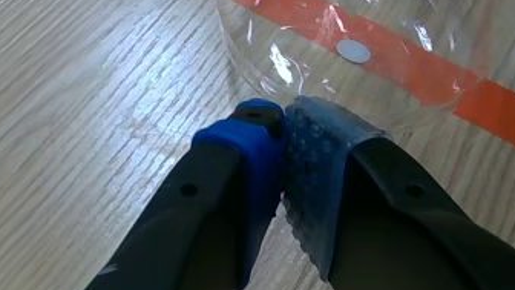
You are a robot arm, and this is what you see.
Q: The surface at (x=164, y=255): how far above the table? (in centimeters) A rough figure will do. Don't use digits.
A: nine centimetres
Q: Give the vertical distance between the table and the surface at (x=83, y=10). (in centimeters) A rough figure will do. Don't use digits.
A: zero centimetres
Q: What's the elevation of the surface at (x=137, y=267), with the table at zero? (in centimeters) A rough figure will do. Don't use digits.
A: nine centimetres
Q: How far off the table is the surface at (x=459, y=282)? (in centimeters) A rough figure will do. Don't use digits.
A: nine centimetres
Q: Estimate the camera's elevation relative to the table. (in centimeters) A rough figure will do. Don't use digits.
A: seventeen centimetres
